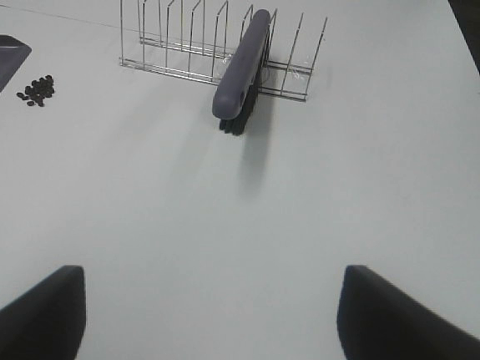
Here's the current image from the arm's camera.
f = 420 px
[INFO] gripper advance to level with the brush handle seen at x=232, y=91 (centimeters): 30.5
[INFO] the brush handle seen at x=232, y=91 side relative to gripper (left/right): right
